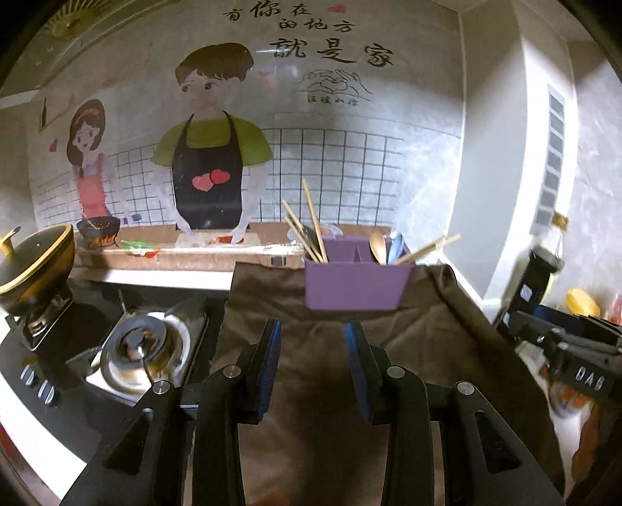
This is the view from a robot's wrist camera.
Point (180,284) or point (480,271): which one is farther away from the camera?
point (180,284)
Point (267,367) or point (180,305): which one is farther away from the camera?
point (180,305)
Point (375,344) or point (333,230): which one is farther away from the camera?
point (333,230)
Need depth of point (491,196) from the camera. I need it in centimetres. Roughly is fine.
34 centimetres
